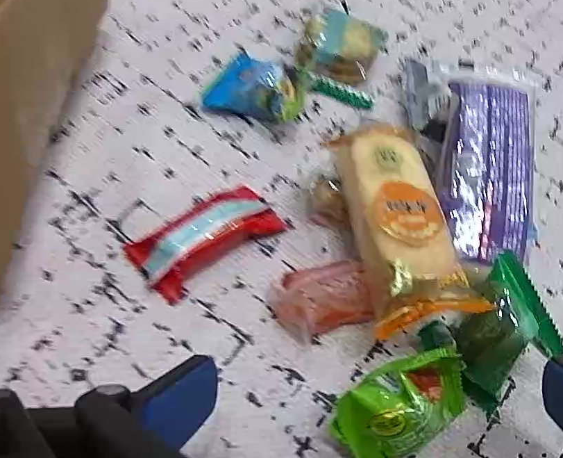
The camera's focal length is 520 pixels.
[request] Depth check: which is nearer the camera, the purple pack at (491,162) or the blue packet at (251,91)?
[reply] the purple pack
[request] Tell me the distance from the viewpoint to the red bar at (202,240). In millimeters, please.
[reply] roughly 222 millimetres
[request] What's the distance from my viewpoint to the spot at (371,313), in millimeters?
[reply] roughly 214 millimetres
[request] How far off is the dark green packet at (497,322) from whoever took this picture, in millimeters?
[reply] roughly 194 millimetres
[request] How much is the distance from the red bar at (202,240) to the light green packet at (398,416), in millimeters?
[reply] roughly 109 millimetres
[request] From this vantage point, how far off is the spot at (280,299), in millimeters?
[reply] roughly 213 millimetres
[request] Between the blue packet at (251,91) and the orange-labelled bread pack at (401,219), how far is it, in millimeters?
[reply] roughly 119 millimetres
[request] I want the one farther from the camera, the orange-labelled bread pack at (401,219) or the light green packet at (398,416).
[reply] the orange-labelled bread pack
